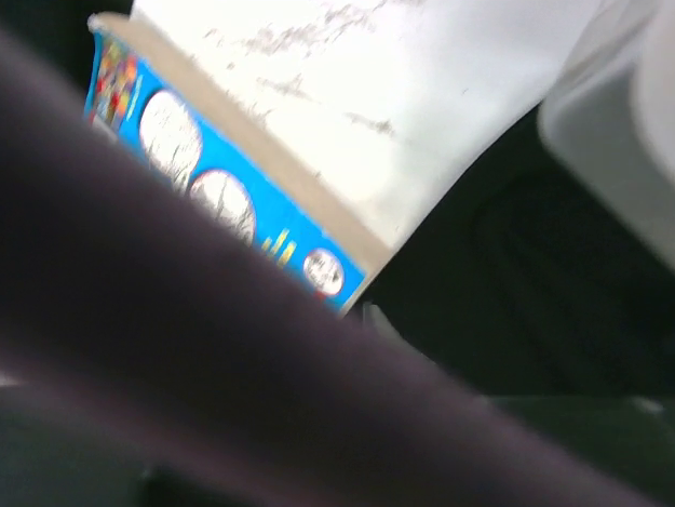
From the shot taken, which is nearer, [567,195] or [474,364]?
[567,195]

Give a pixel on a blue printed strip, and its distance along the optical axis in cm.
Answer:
(205, 187), 22.1 cm

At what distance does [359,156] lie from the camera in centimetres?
20.4

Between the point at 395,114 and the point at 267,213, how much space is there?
7.6 cm

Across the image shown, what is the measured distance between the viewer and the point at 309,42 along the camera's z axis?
0.201 meters

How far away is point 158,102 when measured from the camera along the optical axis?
0.221 m

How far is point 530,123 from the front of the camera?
0.542ft

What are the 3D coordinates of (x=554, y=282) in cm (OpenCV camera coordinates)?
(9.1, 1.2, 17.6)

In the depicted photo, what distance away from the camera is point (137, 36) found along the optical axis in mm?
231

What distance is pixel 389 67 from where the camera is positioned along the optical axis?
18.7cm

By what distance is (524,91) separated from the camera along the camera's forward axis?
0.542 ft

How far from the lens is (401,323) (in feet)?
0.705

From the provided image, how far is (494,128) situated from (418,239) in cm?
5.8

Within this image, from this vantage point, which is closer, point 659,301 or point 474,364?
point 659,301

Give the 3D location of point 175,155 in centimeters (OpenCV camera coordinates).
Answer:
(-8.6, -5.2, 22.5)

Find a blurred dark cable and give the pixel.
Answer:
[205, 349]

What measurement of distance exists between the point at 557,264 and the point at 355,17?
13.9cm

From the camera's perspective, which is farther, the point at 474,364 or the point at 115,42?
the point at 115,42
